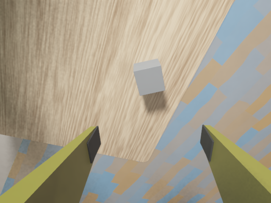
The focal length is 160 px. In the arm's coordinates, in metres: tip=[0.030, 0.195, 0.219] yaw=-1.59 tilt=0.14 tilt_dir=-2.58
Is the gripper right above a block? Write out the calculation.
Block: at (149, 77)
Going straight down, the gripper lands at: (141, 58)
Gap right in the image ≈ 0.012 m
Gap up in the image ≈ -0.022 m
Image right, in the arm's axes = (cos(yaw), sin(yaw)) = (cos(-1.59), sin(-1.59)) = (-0.019, -1.000)
Image up, in the arm's axes = (-sin(yaw), cos(yaw)) = (1.000, -0.019)
Move = gap right × image right + gap up × image up = 0.012 × (-0.019, -1.000) + (-0.022) × (1.000, -0.019) = (-0.022, -0.012) m
Target = tip + move = (0.030, 0.195) + (-0.022, -0.012) = (0.008, 0.183) m
Distance to move = √((-0.022)² + (-0.012)²) = 0.025 m
Lined up (within 0.02 m)? 0.025 ≥ 0.02, so no
